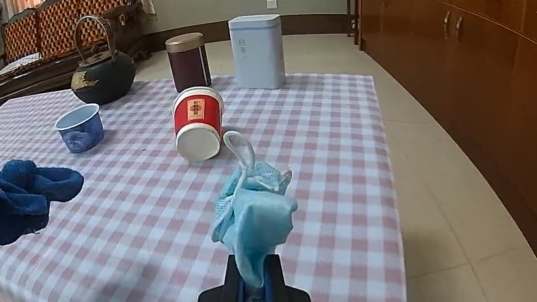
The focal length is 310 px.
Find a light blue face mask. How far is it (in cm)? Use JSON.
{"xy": [253, 210], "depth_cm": 11.1}
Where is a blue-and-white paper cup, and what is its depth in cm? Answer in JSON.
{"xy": [81, 129], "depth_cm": 41.5}
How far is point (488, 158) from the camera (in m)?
0.87
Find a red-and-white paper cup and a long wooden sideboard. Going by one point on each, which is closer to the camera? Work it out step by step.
Red-and-white paper cup: pixel (197, 106), depth ≈ 36.3 cm
Long wooden sideboard: pixel (451, 40), depth ≈ 96.2 cm
Depths: 36.3 < 96.2
Answer: red-and-white paper cup
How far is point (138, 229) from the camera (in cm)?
29.6
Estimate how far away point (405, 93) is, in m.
1.48
